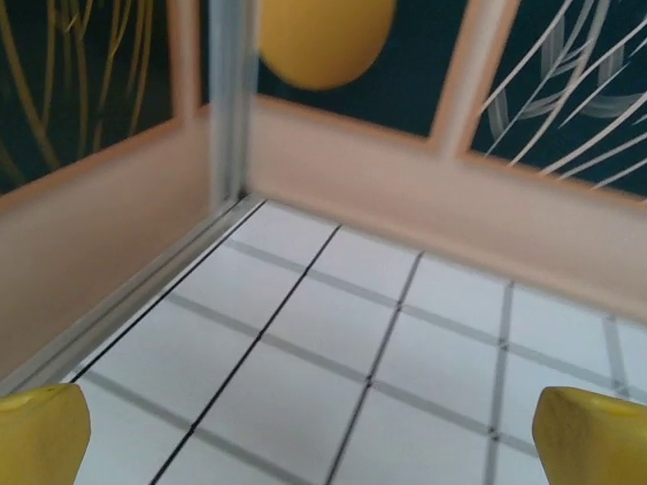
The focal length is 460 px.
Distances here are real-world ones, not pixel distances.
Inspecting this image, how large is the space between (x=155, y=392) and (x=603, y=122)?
458mm

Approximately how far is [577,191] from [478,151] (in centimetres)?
10.6

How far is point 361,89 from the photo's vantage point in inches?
19.76

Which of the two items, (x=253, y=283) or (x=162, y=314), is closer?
(x=162, y=314)

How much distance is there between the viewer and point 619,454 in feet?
0.238

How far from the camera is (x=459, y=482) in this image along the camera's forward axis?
1.023 feet

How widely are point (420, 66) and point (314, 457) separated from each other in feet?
1.243

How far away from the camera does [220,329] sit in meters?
0.392

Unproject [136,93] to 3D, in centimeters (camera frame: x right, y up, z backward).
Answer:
(-17.4, 13.8, -41.3)

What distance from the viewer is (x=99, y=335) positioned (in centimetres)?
36.8

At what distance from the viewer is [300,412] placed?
1.106 ft

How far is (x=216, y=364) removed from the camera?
0.361 metres

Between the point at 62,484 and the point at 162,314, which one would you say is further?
the point at 162,314

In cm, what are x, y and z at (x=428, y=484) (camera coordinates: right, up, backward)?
(7.0, -16.3, -30.7)

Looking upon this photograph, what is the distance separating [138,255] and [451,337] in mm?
323

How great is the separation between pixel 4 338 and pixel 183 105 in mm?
283

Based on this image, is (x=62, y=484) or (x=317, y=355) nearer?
(x=62, y=484)

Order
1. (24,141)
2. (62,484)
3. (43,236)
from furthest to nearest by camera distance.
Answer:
(43,236) > (24,141) > (62,484)

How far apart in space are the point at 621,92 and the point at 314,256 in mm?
325

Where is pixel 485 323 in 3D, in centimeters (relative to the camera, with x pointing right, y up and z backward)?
(15.6, -7.8, -44.5)

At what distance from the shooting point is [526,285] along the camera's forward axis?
504 mm

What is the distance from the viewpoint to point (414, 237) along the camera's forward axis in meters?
0.555

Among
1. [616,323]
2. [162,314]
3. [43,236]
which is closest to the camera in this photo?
[43,236]
